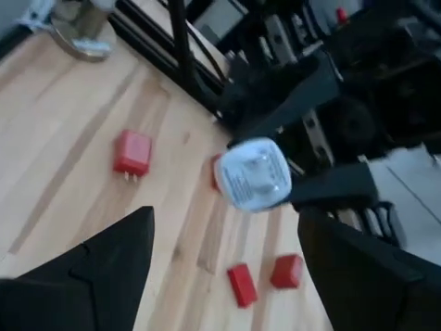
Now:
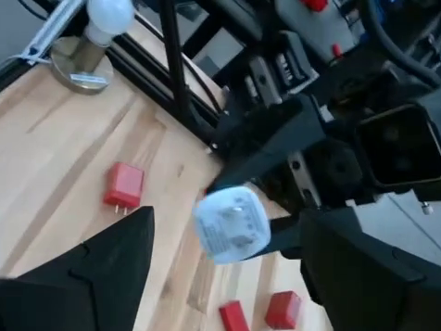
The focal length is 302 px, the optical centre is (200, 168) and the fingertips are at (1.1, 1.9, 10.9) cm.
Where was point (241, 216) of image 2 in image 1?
[264, 166]
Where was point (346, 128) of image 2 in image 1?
[360, 85]
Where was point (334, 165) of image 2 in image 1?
[348, 122]
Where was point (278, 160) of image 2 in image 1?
[294, 118]
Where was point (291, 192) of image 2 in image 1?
[305, 150]
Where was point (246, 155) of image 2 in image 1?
[264, 113]
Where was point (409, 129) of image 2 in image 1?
[424, 83]
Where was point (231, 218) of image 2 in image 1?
[256, 167]
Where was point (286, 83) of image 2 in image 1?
[301, 42]
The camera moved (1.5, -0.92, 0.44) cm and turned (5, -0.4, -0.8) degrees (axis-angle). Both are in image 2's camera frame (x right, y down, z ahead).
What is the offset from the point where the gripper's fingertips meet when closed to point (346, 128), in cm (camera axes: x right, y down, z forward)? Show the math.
Same point in image 1: (360, 85)
Lens distortion: small, but the parallax is too slight for a reliable depth
Depth ~ 19.2 cm
Right of the camera = (x - centre x) * depth / focal length = (346 - 200) * 19.2 / 302 = 9.3 cm
Down from the camera = (y - centre y) * depth / focal length = (128 - 168) * 19.2 / 302 = -2.5 cm
Offset = (right, down, depth) - fingertips = (9.3, -2.5, 19.2) - (1.1, 1.9, 10.9) = (8.2, -4.4, 8.3) cm
Is that point where the fingertips would close? no
